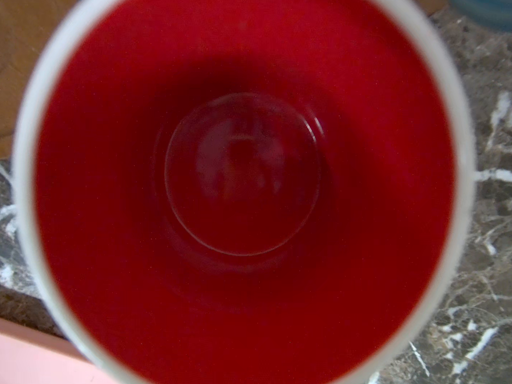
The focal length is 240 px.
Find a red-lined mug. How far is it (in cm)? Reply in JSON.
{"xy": [245, 149], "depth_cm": 11.5}
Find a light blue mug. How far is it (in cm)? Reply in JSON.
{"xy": [502, 10], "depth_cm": 6.0}
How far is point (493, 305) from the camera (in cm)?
15.0
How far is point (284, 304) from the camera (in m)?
0.082
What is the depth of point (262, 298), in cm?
8.9
